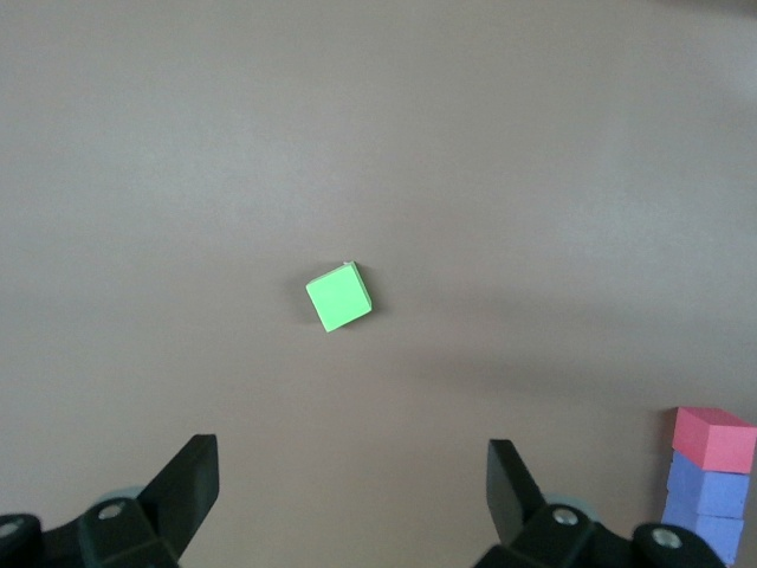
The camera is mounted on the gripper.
(1) If the red block @ (x=711, y=437) were slid straight toward the green cube @ (x=340, y=296), would it move left or right across the image?
Solution: Left
(2) Turning the picture a quarter turn clockwise, is the purple block @ (x=713, y=494) then above or below the green cube @ (x=340, y=296)?
Solution: Below
(3) If the photo is trimmed a little at a time from the top, which of the purple block @ (x=713, y=494) or the green cube @ (x=340, y=296) gets cut off first?
Solution: The green cube
(4) If rows were numbered upward starting from the bottom edge, which of the green cube @ (x=340, y=296) or the purple block @ (x=713, y=494) would be in a higher-numbered row?
Solution: The green cube
